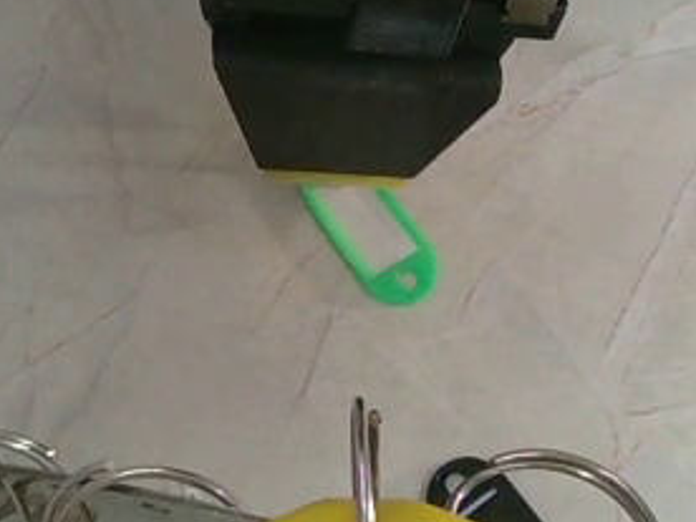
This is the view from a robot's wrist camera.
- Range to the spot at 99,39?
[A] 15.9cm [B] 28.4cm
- [B]
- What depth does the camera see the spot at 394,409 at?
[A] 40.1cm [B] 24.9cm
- [B]
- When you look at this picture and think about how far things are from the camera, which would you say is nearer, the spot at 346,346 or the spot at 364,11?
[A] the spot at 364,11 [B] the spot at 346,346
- [A]
